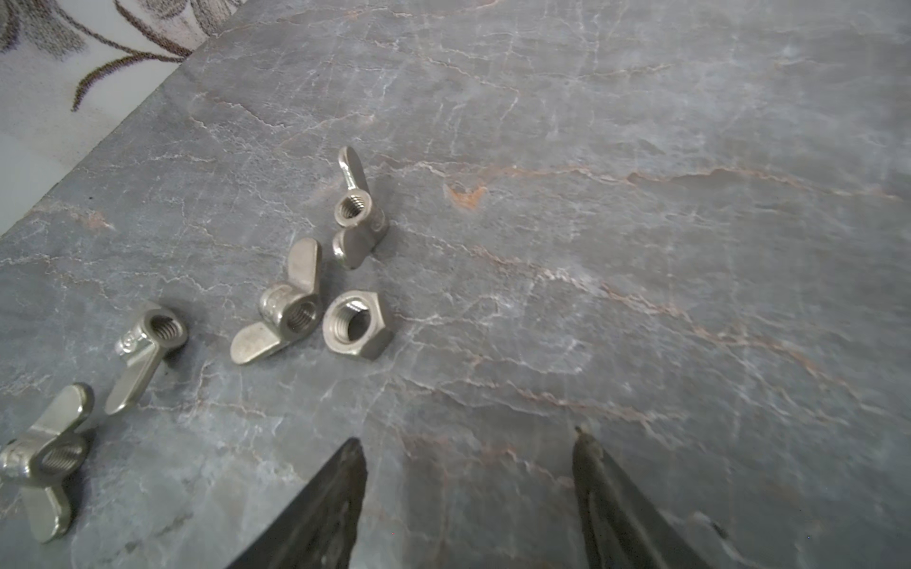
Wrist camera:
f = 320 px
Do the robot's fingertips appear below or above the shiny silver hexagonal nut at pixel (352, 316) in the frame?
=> Below.
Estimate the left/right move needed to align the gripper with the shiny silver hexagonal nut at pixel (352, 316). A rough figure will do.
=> Left by 5 centimeters.
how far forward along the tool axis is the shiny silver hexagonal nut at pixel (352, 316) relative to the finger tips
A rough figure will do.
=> Roughly 5 centimeters.
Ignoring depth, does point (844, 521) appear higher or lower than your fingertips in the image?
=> Lower.
